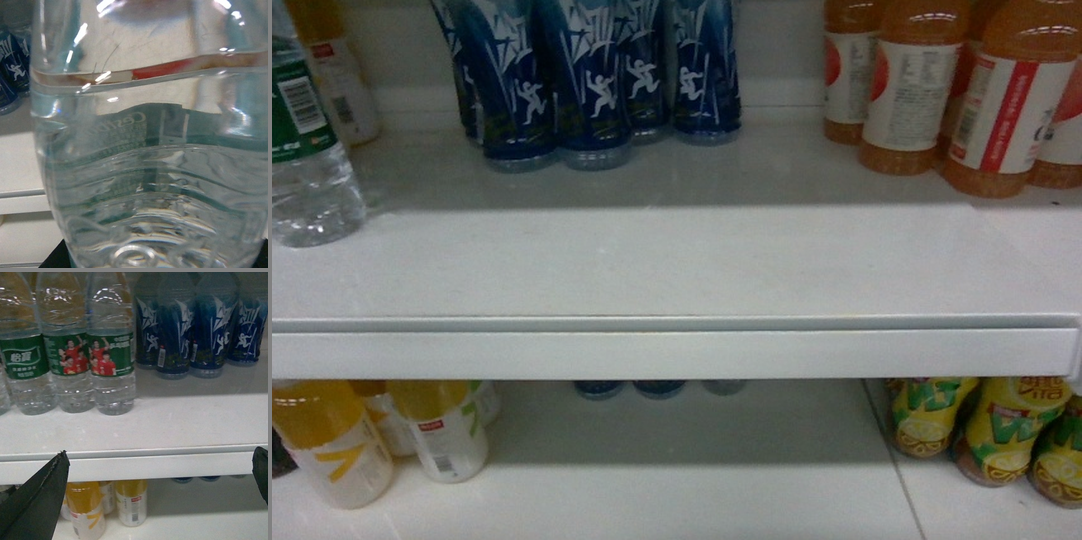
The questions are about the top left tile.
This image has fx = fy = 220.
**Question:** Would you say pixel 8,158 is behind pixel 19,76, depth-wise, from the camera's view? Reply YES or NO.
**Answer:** NO

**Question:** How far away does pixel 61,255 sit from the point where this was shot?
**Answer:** 3.2 in

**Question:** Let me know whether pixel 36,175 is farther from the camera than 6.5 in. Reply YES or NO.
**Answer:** YES

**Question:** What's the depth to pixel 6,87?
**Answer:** 18.3 in

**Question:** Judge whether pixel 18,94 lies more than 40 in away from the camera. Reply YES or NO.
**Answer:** NO

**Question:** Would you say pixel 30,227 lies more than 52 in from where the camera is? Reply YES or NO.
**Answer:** NO

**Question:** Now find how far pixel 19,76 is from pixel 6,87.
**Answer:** 1.7 in

